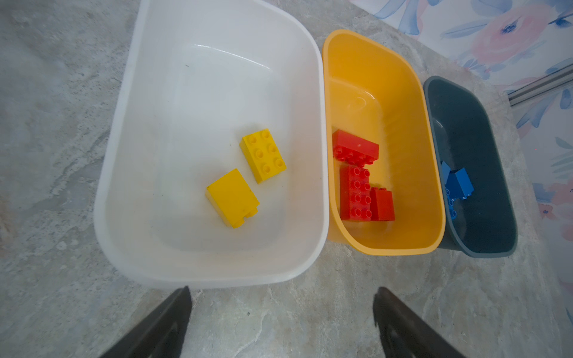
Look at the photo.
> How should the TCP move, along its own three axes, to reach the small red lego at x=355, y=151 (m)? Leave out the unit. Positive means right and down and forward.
[0.093, -0.010, 0.176]
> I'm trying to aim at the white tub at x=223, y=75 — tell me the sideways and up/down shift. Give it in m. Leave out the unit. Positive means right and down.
[-0.065, -0.088]
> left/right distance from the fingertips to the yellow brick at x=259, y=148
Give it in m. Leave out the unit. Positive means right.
-0.021
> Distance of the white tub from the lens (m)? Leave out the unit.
0.235
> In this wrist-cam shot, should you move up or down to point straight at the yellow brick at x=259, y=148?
up
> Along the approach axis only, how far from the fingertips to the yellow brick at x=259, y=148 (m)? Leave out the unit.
0.145
